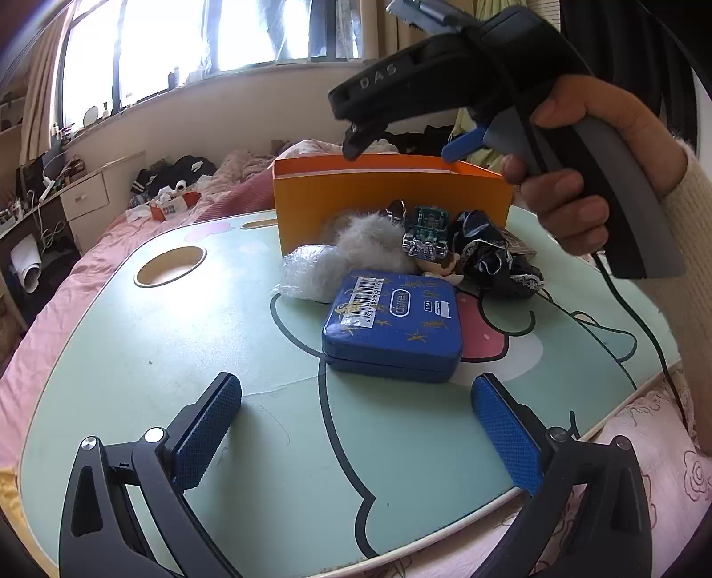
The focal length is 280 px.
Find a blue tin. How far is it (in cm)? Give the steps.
Location: (389, 323)
Edges: (327, 317), (460, 333)
Apparent span = √((460 − 327)² + (333 − 317)²) = 134 px
True span ≈ 6.6 cm
Depth = focal length × true span / apparent span = 280 × 6.6 / 134 = 13.8 cm
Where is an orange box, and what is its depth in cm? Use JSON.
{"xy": [312, 187], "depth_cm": 19.4}
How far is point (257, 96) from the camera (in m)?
1.091
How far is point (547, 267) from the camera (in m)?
0.234
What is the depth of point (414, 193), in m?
0.210
